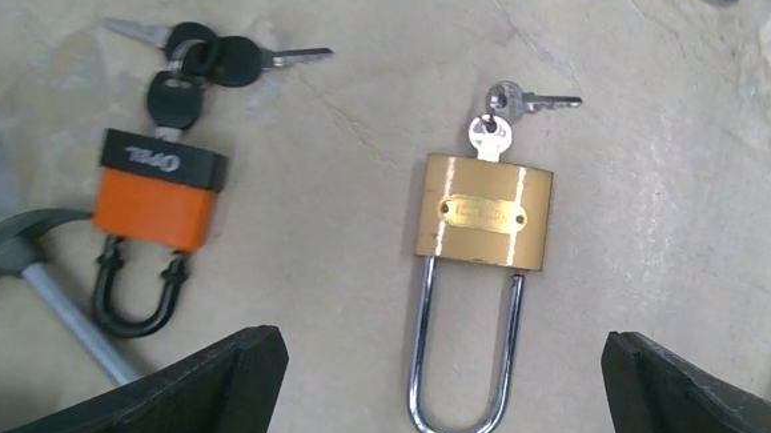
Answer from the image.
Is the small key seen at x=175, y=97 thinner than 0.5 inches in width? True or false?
false
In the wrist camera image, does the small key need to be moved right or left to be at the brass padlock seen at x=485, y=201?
right
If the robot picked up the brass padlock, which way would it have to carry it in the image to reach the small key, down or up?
up
